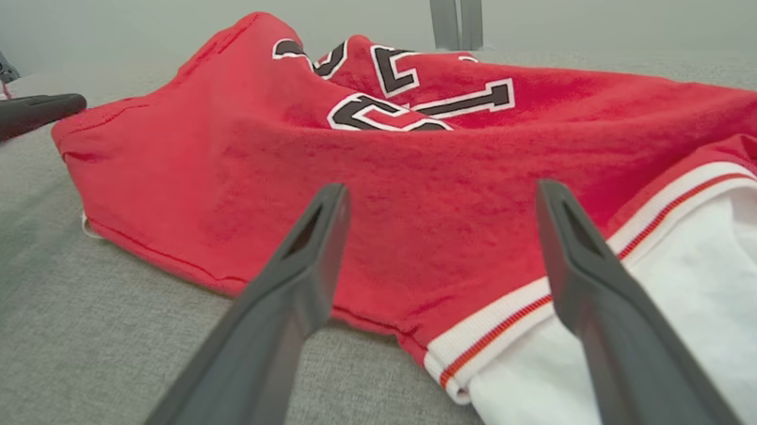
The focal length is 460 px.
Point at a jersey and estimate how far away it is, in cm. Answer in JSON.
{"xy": [615, 143], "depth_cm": 16.1}
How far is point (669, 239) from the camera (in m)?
0.141
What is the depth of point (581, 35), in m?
0.663
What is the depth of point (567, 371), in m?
0.132
